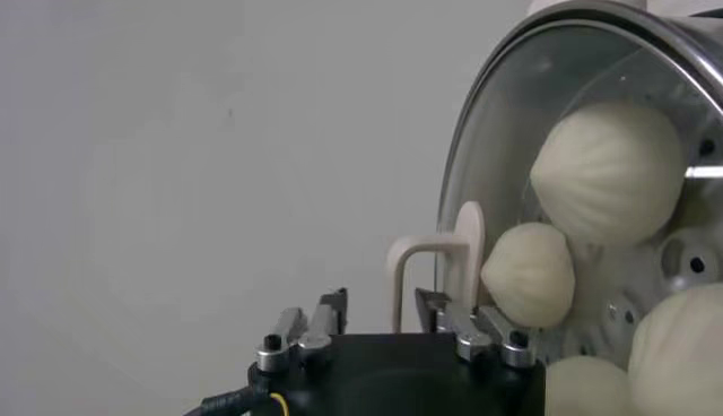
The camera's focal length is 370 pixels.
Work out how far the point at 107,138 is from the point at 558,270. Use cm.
52.6 centimeters or so.
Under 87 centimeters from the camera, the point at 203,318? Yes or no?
yes
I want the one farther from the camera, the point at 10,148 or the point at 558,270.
The point at 10,148 is the more distant one.
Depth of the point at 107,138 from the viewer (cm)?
It's 47.0 centimeters away.
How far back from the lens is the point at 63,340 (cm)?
Estimated at 49.6 centimeters.
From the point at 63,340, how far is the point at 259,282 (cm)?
Looks like 27.7 centimeters.
